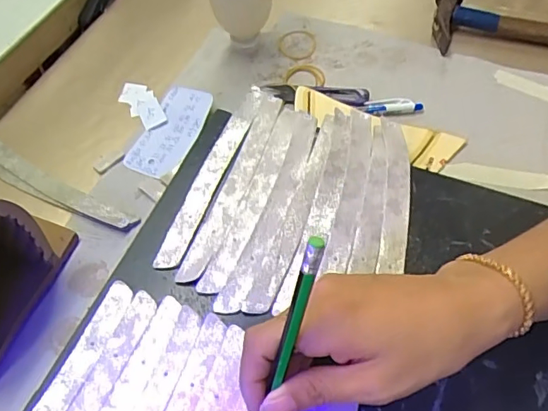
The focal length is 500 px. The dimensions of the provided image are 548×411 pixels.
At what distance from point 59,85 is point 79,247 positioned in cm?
20.6

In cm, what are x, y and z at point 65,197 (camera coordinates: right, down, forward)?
(-18.3, -0.7, 43.5)

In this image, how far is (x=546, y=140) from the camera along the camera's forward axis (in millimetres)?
475

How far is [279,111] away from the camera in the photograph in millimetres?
440

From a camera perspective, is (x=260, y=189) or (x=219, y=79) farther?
(x=219, y=79)

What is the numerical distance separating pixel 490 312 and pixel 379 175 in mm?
164

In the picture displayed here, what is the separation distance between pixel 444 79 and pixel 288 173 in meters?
0.236

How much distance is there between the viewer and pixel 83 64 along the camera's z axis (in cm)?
53.3

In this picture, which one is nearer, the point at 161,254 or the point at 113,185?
the point at 161,254

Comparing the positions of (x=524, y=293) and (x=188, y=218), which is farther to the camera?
(x=188, y=218)

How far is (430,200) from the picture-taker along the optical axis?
0.388 m

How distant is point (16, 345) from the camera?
367mm

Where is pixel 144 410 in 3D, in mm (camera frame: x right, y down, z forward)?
(-78, 124, 298)

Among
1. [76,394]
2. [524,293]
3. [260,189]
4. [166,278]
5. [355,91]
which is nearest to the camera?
[524,293]

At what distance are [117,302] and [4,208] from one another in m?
0.095

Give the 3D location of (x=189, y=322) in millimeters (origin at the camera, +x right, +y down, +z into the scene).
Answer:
(-56, 78, 330)

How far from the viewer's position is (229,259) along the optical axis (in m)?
0.356

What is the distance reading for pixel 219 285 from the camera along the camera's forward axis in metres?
0.346

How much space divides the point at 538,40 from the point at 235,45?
318mm

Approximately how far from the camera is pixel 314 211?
1.234 ft

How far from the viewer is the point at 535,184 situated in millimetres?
450

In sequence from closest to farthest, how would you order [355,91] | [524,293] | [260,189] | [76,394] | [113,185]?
[524,293] → [76,394] → [260,189] → [113,185] → [355,91]

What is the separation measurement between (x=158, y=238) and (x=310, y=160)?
0.135 meters
